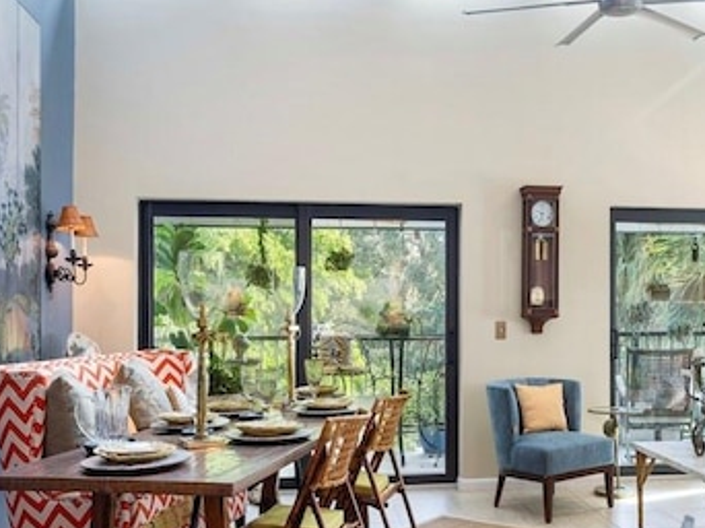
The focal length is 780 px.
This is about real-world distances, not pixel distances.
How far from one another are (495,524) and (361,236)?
2256mm

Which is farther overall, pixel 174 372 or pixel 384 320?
pixel 384 320

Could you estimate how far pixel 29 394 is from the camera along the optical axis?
10.5 feet

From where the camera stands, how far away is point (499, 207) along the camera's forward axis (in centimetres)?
559

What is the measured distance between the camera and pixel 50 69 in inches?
198

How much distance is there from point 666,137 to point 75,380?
4435 mm

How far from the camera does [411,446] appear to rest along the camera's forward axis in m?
5.67

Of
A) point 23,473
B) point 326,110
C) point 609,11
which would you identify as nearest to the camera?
point 23,473

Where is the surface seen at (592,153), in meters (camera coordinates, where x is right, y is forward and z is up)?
(1.78, 5.62, 0.82)

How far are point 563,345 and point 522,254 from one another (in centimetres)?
74

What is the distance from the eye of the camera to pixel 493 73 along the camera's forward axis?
18.5ft

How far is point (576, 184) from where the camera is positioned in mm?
5602

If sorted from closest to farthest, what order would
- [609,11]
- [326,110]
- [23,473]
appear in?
[23,473], [609,11], [326,110]

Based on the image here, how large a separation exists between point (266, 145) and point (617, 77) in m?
2.60

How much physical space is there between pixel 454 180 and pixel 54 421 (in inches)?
131

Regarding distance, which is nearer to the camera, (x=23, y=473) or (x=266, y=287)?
(x=23, y=473)

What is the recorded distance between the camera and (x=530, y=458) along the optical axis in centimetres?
468

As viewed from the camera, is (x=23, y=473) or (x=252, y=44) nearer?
(x=23, y=473)

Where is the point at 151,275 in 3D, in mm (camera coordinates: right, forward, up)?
(-1372, 5648, -89)

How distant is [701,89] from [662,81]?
315 millimetres

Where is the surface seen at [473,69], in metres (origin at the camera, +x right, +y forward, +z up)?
(0.88, 5.63, 1.40)

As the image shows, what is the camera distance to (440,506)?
499cm

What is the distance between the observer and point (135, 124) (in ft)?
18.2
